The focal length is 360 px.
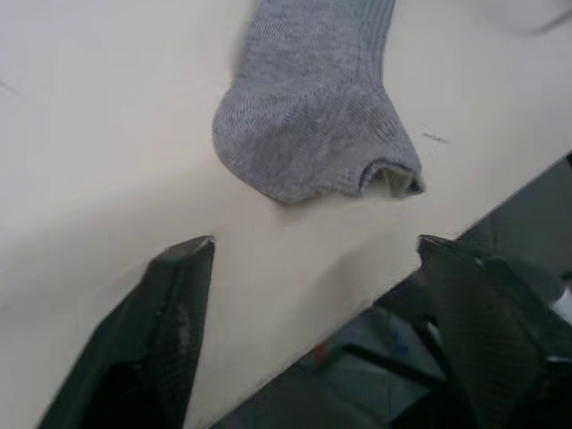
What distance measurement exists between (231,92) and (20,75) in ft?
0.204

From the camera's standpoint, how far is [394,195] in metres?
0.141

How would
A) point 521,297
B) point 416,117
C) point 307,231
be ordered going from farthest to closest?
point 416,117 > point 307,231 > point 521,297

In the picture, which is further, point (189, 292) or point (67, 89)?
point (67, 89)

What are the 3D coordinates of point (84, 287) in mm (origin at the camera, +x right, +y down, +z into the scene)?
(-52, 19, 93)

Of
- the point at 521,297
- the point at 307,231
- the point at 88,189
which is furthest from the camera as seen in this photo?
the point at 307,231

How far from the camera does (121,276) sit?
0.097m

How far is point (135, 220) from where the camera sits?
10.3 centimetres

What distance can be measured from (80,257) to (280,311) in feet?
0.188

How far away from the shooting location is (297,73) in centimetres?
12.9

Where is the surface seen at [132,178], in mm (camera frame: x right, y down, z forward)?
(-45, -11, 106)

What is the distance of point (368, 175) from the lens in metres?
0.115

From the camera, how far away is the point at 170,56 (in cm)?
12.3

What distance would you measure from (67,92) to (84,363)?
0.084 metres

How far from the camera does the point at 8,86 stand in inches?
3.97

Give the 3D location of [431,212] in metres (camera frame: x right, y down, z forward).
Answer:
(0.058, -0.001, 0.146)

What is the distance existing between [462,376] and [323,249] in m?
0.056

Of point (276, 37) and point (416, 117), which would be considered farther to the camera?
point (416, 117)

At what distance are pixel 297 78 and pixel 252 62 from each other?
0.057 feet

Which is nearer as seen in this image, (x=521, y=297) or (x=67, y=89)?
(x=521, y=297)

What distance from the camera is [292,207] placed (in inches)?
4.82

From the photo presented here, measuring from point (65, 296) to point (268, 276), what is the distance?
54 millimetres

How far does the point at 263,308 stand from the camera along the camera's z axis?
10.8 cm
